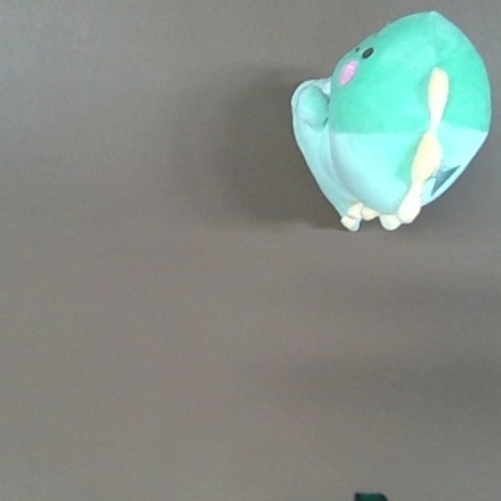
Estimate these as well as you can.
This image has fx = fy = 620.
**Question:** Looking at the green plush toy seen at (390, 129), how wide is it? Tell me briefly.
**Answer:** About 0.108 m.

